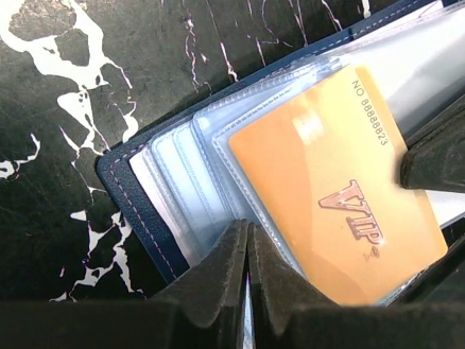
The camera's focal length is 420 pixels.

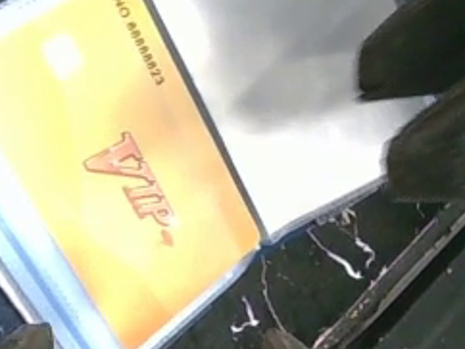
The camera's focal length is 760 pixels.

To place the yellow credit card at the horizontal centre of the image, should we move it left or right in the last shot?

right

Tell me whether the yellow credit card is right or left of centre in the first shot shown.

right

